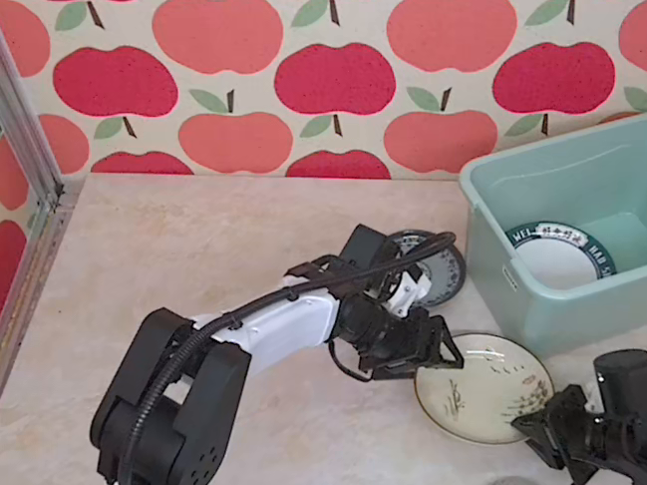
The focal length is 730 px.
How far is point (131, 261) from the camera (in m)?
1.137
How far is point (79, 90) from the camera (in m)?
1.123
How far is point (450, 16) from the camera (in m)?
1.048
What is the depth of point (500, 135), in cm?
120.6
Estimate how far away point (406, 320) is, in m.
0.885
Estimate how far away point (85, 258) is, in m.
1.151
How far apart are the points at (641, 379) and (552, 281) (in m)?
0.174
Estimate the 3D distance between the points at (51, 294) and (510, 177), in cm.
70.4
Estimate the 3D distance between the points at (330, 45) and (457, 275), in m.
0.392
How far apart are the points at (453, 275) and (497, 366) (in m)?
0.186
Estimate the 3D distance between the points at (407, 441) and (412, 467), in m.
0.036
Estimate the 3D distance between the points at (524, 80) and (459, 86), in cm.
10.1
